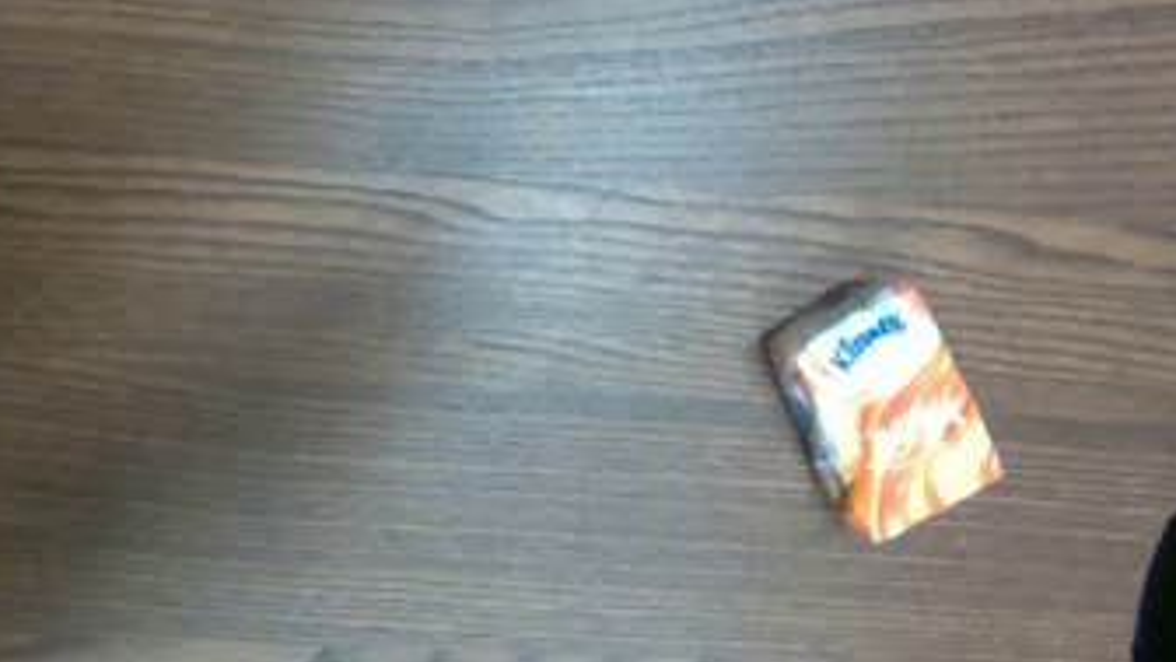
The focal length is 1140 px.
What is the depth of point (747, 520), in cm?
40.2
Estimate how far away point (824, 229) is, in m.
0.41
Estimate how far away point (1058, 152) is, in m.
0.41
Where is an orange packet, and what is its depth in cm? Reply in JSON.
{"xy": [887, 415], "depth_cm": 37.5}
